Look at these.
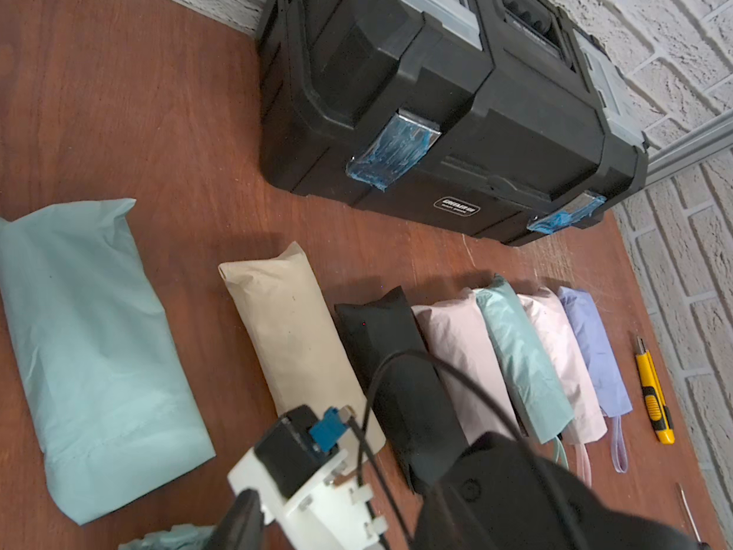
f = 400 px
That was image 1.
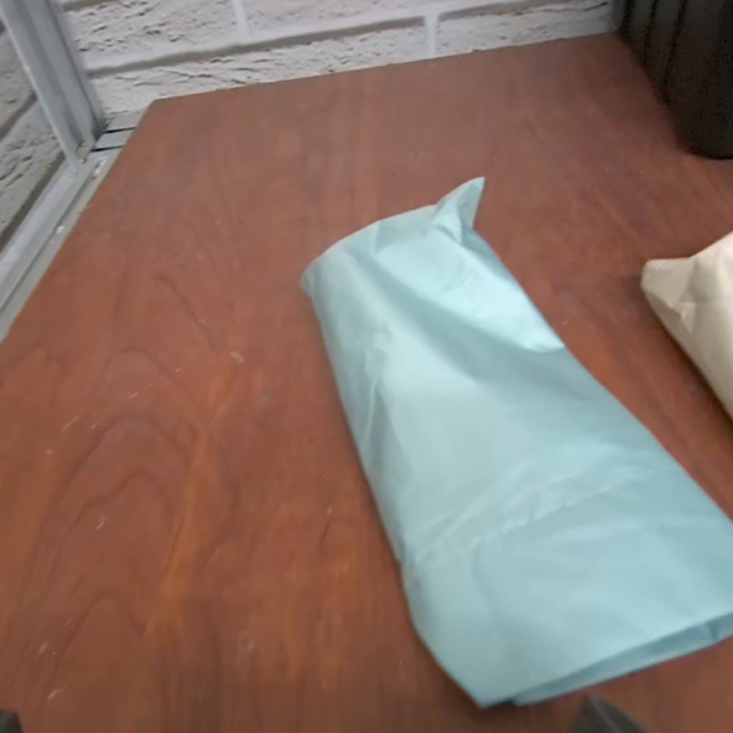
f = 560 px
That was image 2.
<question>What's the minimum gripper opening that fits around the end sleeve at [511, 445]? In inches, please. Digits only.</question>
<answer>3.2</answer>
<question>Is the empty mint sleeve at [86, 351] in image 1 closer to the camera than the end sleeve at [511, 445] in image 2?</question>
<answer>No</answer>
